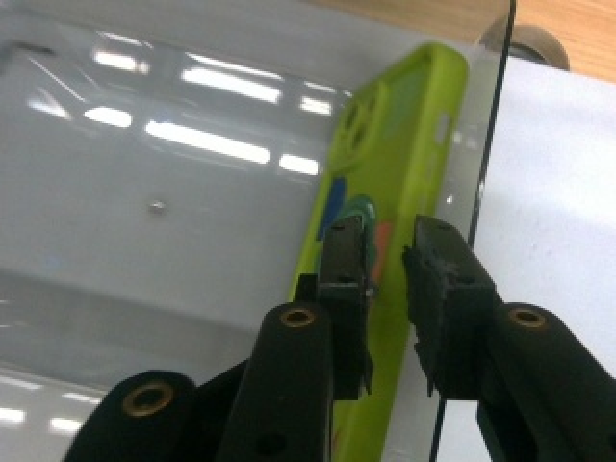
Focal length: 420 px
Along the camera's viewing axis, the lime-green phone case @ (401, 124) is 14.0 centimetres out.
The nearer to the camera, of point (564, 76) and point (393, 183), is point (393, 183).
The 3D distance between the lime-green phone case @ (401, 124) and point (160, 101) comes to 12.7 centimetres.
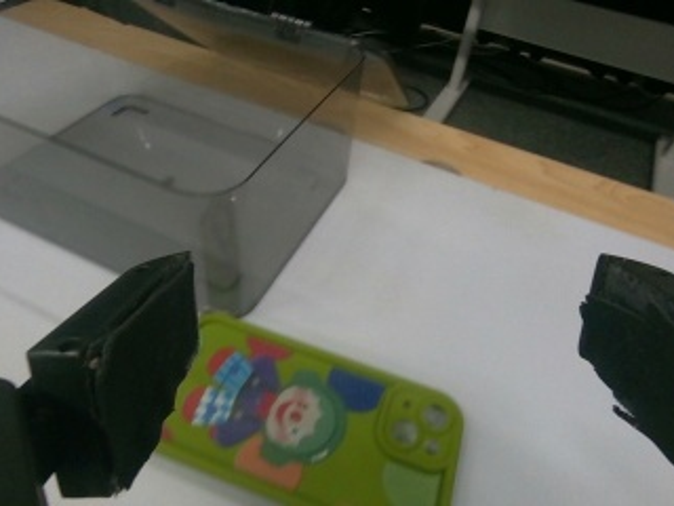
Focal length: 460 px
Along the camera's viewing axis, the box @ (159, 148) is 36.2 centimetres out.
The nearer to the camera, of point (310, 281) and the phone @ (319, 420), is the phone @ (319, 420).
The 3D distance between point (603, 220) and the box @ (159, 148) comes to 37.0 centimetres.
